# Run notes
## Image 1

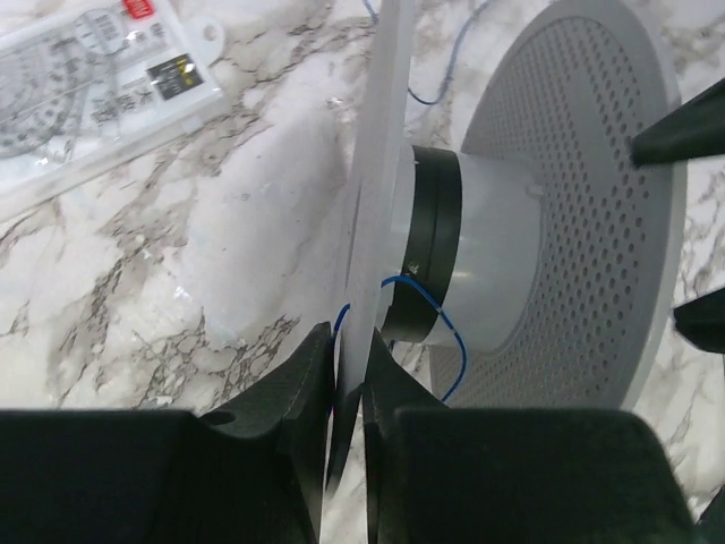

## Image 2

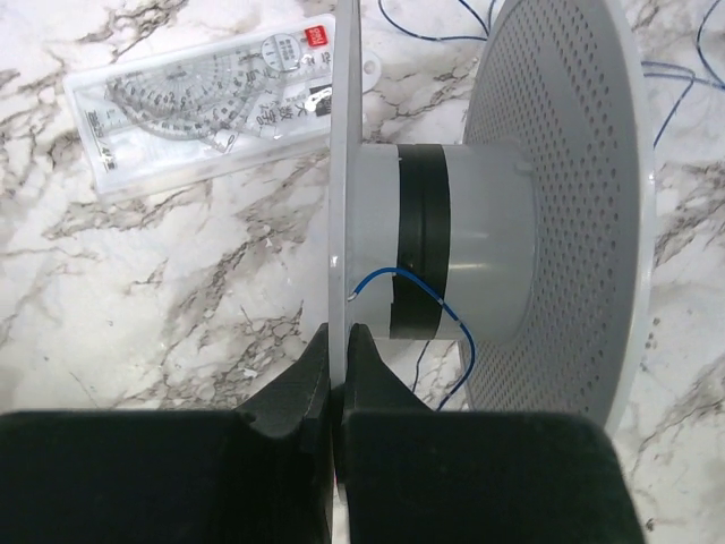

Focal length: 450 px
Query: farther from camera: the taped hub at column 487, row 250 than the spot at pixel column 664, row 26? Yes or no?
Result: no
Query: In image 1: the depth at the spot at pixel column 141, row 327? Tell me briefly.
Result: I'd estimate 258mm.
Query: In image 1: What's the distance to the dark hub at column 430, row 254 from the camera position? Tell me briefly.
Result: 156mm or so.
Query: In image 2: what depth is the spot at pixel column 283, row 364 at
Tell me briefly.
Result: Somewhere near 296mm.
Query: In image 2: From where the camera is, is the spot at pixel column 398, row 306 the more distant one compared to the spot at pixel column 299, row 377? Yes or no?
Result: yes
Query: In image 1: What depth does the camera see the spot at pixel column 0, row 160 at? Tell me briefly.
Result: It's about 234mm away.
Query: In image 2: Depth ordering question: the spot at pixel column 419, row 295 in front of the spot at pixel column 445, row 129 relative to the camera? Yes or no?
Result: yes
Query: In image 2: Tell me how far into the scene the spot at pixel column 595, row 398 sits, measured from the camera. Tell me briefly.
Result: I'd estimate 112mm.
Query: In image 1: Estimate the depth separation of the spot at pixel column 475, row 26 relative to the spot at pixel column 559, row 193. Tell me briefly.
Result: About 158mm further away.
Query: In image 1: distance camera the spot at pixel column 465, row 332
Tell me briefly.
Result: The camera is 172mm from the spot at pixel column 465, row 332.
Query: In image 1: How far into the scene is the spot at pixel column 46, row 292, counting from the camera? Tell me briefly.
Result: About 243mm.
